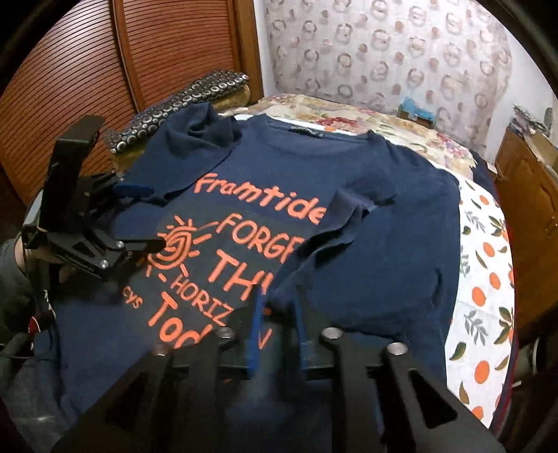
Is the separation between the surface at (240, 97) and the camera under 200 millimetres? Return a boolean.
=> false
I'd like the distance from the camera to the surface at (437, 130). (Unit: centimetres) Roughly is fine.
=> Somewhere near 139 centimetres.
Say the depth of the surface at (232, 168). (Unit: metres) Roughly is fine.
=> 0.26 metres from the camera.
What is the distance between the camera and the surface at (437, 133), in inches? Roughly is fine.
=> Maybe 38 inches.
